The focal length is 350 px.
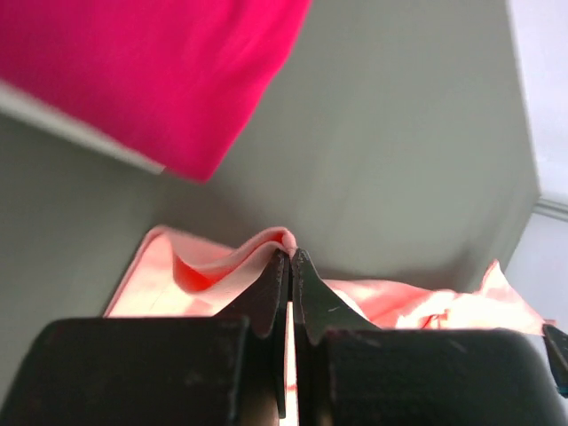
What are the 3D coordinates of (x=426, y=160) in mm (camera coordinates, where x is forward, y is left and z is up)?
(317, -127, 49)

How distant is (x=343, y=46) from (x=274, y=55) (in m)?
0.092

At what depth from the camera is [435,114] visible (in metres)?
0.300

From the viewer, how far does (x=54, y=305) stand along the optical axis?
13.7cm

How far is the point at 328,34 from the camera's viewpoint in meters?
0.187

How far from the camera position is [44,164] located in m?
0.119

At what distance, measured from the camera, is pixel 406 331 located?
0.110ft

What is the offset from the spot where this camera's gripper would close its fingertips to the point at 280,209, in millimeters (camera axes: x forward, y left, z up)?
(58, 6, 22)

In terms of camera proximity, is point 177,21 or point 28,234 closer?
point 177,21

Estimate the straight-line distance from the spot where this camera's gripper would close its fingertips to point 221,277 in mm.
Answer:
34

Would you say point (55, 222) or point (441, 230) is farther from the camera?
point (441, 230)

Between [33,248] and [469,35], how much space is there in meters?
0.344

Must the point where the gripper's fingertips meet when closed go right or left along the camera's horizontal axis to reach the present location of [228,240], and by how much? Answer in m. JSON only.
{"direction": "left", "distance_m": 0.033}

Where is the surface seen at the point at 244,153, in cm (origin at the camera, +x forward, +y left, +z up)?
(17.6, 2.2, 3.0)

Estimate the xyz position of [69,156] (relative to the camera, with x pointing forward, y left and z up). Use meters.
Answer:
(0.123, 0.079, 0.020)

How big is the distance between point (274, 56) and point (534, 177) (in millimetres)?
727

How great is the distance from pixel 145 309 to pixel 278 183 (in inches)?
3.74

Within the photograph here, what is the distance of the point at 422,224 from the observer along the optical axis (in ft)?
1.182

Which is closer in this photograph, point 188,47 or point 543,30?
point 188,47

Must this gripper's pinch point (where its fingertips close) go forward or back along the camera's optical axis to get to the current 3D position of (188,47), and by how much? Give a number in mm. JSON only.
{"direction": "back", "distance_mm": 42}

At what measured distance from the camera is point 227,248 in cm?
18.9

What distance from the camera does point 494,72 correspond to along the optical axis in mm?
359

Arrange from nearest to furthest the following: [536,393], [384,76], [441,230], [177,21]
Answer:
[536,393] → [177,21] → [384,76] → [441,230]

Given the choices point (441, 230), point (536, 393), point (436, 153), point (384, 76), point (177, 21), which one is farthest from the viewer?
point (441, 230)

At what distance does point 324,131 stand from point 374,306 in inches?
7.46

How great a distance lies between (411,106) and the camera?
0.886ft

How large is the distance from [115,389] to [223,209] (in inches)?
5.92
